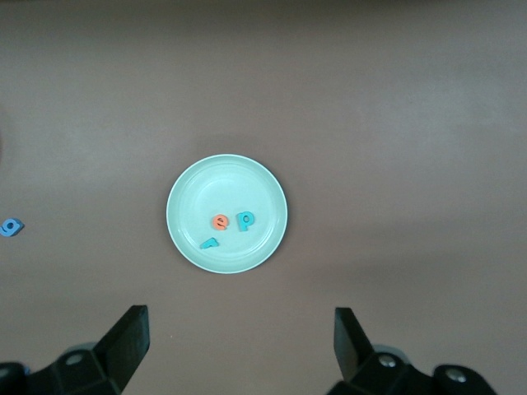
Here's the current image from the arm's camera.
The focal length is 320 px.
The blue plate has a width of 7.8 inches.
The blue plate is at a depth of 21.3 inches.
